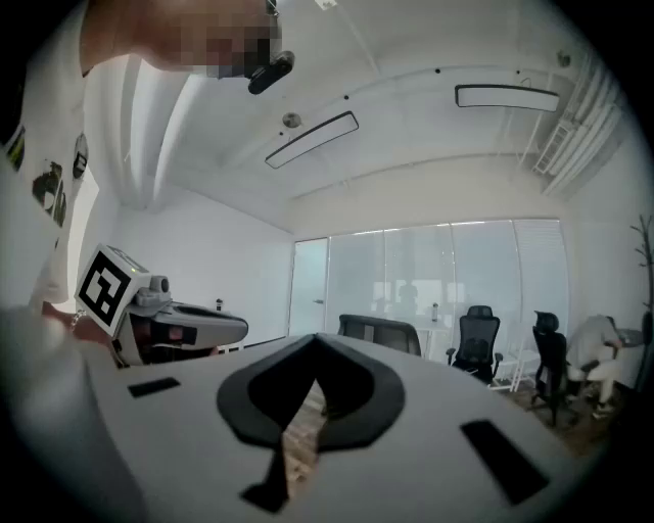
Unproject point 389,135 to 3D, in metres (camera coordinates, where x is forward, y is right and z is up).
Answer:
(1.793, 0.949, 1.821)

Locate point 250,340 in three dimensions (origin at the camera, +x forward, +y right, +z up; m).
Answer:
(2.542, -1.383, -1.514)

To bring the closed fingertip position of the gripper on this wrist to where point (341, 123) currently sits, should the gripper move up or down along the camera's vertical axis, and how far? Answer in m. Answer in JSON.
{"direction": "up", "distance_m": 1.373}

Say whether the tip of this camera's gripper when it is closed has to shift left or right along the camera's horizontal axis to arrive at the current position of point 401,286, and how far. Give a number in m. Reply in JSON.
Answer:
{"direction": "right", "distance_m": 1.219}

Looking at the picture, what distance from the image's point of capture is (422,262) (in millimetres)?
2177

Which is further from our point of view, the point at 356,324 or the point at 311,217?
the point at 311,217

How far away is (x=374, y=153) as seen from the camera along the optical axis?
2.18 metres

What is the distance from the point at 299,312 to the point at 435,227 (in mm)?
3083

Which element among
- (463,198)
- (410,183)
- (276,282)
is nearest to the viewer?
(463,198)

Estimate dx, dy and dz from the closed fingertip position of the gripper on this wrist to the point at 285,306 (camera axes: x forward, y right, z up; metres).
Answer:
(3.223, -0.871, -1.004)

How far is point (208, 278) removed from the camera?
210.7 centimetres

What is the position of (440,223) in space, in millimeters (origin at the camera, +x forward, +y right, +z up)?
(2080, 1843, 585)

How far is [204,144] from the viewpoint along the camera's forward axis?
1.76 metres

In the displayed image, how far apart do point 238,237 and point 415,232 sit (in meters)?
3.07

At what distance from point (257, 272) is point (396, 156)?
10.707 feet

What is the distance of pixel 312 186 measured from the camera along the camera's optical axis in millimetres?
3146

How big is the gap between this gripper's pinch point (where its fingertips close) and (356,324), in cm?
52.0

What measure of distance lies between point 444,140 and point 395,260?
81.75 inches

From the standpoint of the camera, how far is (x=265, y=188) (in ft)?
10.02

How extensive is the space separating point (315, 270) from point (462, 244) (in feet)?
8.87

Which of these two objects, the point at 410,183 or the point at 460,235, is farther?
the point at 410,183

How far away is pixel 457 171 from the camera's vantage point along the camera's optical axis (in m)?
1.97

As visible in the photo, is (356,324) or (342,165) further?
(342,165)

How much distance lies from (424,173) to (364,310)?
269.2 centimetres

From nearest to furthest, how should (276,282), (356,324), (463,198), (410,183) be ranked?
(356,324) → (463,198) → (410,183) → (276,282)

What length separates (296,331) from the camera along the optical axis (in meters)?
3.23

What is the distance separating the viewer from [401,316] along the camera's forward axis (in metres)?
2.19
